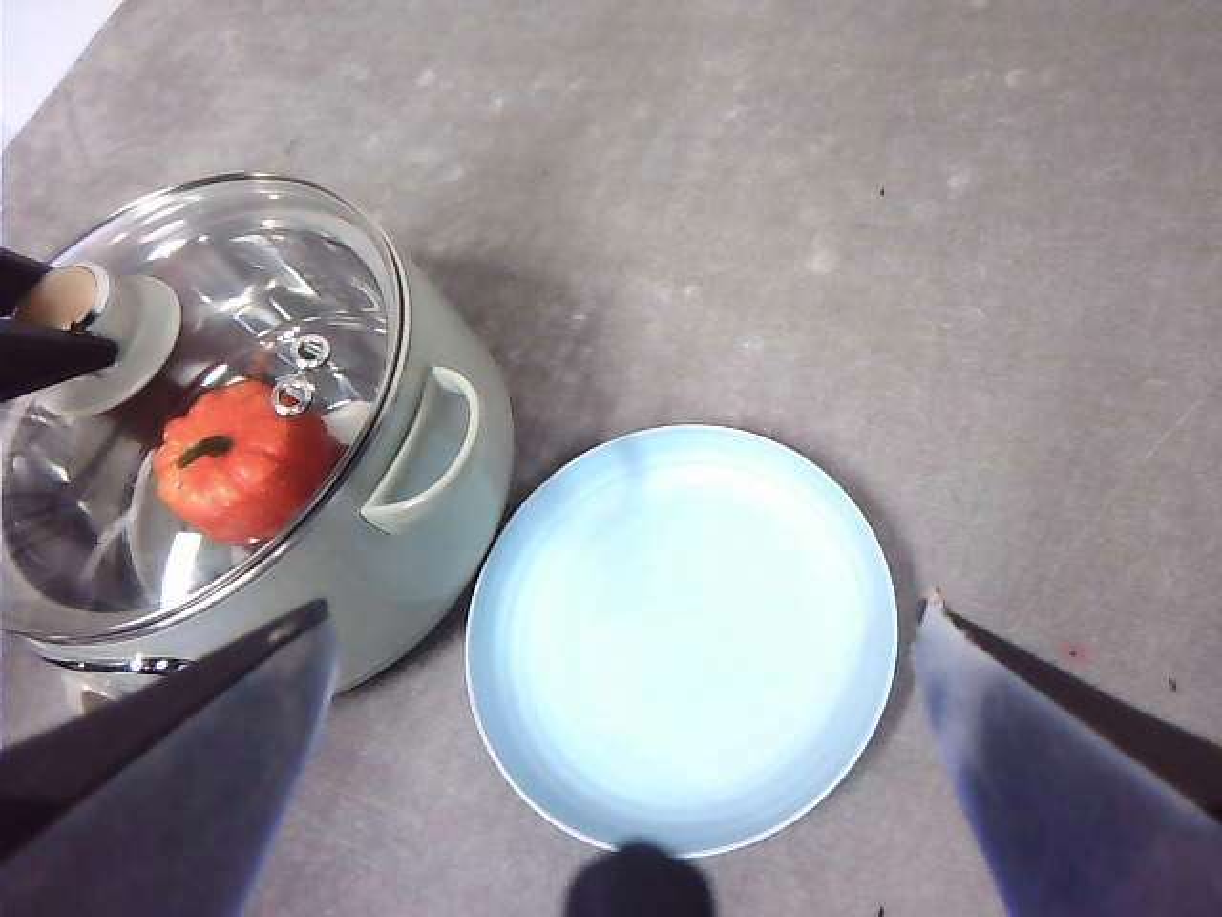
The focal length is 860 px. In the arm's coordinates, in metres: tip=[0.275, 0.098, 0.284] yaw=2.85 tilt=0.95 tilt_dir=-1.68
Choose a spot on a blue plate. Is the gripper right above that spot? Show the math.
Blue plate: pixel (680, 631)
Spot straight below the gripper: (777, 858)
Error right in the picture ≈ -0.037 m
Error up in the picture ≈ 0.098 m
Picture right, in the arm's axes = (cos(yaw), sin(yaw)) = (cos(2.85), sin(2.85)) = (-0.958, 0.287)
Picture up, in the arm's axes = (-sin(yaw), cos(yaw)) = (-0.287, -0.958)
Move = error right × picture right + error up × picture up = -0.037 × (-0.958, 0.287) + 0.098 × (-0.287, -0.958) = (0.007, -0.105) m
Goal = tip + move = (0.275, 0.098) + (0.007, -0.105) = (0.282, -0.007) m
Distance to move = √(0.007² + (-0.105)²) = 0.105 m
Lined up (within 0.02 m)? 0.105 ≥ 0.02, so no
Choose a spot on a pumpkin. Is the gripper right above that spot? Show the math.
Pumpkin: pixel (239, 467)
Spot straight below the gripper: (777, 858)
Error right in the picture ≈ -0.223 m
Error up in the picture ≈ 0.155 m
Picture right, in the arm's axes = (cos(yaw), sin(yaw)) = (cos(2.85), sin(2.85)) = (-0.958, 0.287)
Picture up, in the arm's axes = (-sin(yaw), cos(yaw)) = (-0.287, -0.958)
Move = error right × picture right + error up × picture up = -0.223 × (-0.958, 0.287) + 0.155 × (-0.287, -0.958) = (0.169, -0.212) m
Goal = tip + move = (0.275, 0.098) + (0.169, -0.212) = (0.444, -0.114) m
Distance to move = √(0.169² + (-0.212)²) = 0.271 m
Lined up (within 0.02 m)? 0.271 ≥ 0.02, so no
